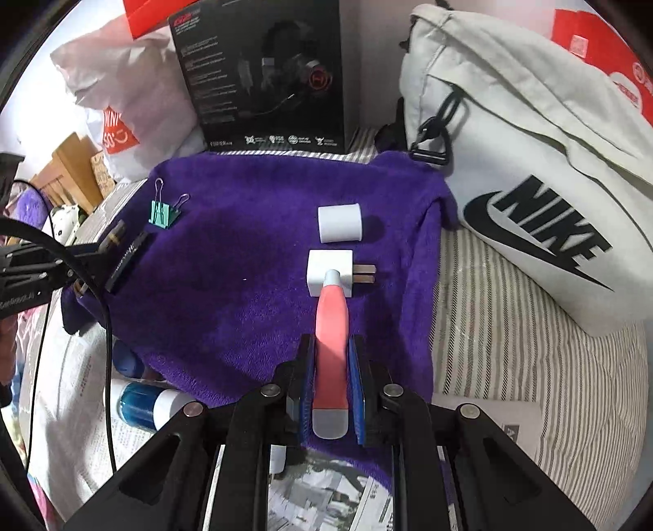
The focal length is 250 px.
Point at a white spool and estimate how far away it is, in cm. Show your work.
Location: (339, 224)
Opposite edges: (318, 225), (362, 222)
Apparent span = √((362 − 318)² + (225 − 222)²) = 44 px
Actual span ≈ 3.2 cm
Depth = focal length × actual span ÷ apparent span = 250 × 3.2 ÷ 44 = 18.2 cm
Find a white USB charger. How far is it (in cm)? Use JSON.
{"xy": [320, 264], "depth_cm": 15.9}
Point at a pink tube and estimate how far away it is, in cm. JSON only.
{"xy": [333, 347], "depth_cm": 11.5}
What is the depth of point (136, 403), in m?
0.110
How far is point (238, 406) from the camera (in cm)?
6.6
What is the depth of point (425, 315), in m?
0.133
